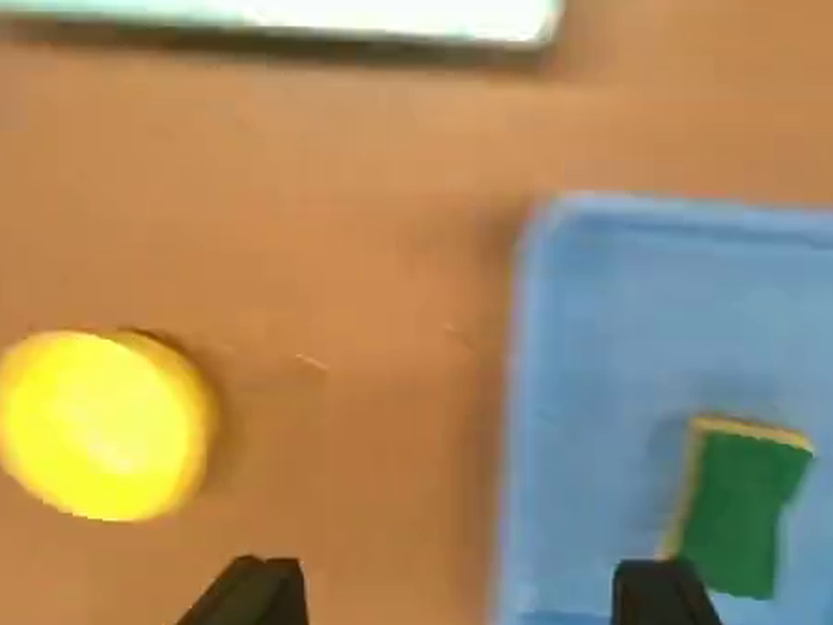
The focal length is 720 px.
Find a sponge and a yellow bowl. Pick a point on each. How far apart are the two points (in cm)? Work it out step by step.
Sponge: at (738, 497), depth: about 42.4 cm
Yellow bowl: at (97, 424), depth: about 44.7 cm
Gap in the image plane: about 39.5 cm
Depth gap = 44.7 - 42.4 = 2.3 cm
Straight-line distance = sqrt(gap in the image plane^2 + depth gap^2) = sqrt(39.5^2 + 2.3^2) = 39.6 cm
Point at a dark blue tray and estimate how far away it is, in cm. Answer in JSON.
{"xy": [561, 454], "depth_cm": 45.3}
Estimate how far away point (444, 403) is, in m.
0.449
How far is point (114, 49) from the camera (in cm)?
39.5
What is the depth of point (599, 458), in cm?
45.2
